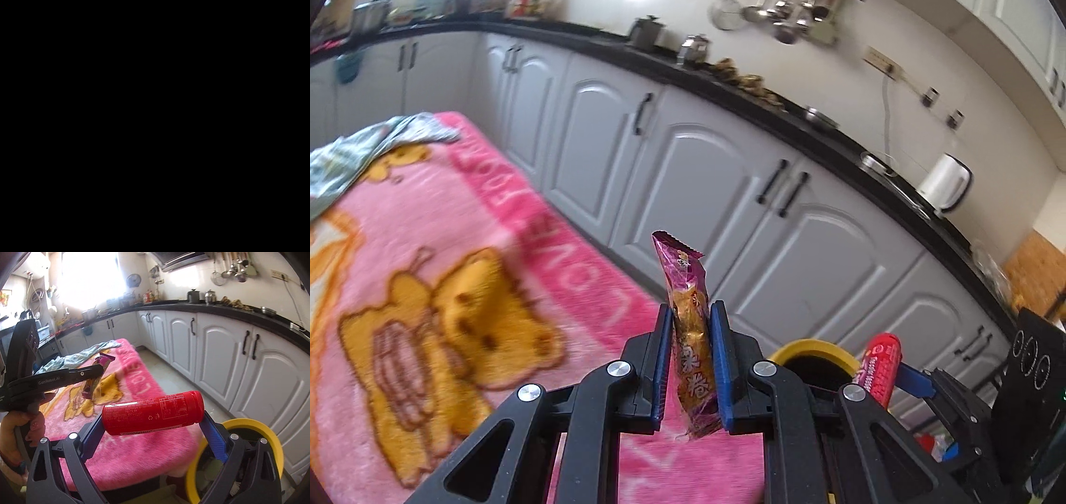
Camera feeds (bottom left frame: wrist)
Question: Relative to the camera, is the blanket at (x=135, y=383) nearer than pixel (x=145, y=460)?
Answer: No.

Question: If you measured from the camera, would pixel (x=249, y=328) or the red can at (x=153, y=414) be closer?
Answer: red can at (x=153, y=414)

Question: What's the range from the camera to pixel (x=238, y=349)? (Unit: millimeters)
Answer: 487

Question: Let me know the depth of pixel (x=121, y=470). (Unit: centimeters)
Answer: 15.4

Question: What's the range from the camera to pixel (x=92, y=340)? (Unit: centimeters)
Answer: 148.0

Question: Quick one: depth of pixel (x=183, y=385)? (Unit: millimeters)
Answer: 1139

